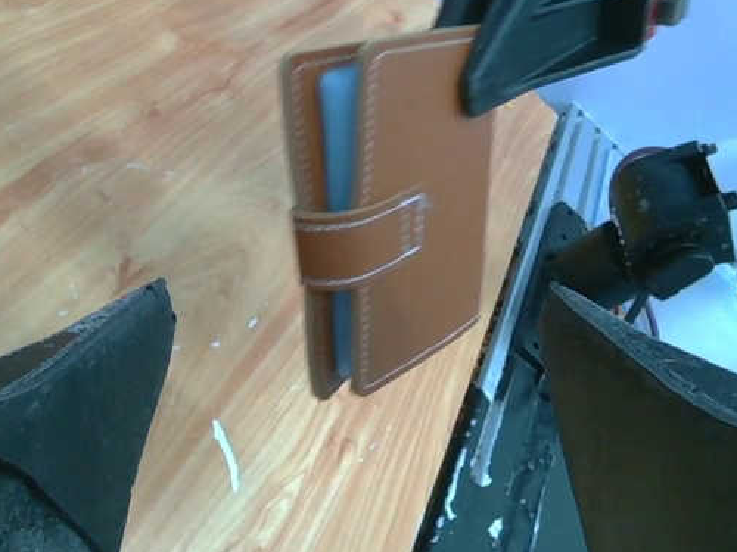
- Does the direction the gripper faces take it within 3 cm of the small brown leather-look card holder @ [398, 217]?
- Yes.
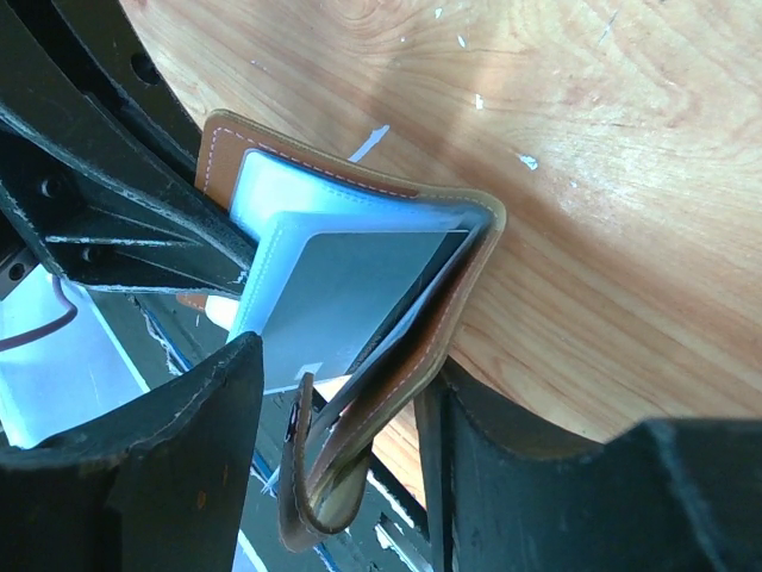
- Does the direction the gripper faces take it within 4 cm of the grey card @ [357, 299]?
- Yes.
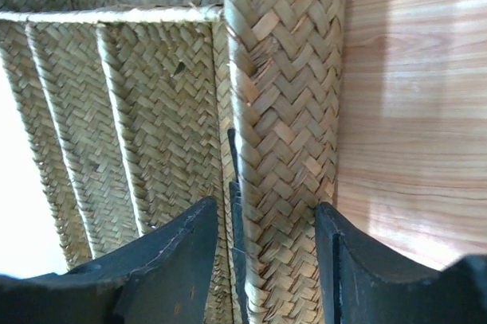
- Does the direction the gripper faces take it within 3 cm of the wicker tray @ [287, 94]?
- No.
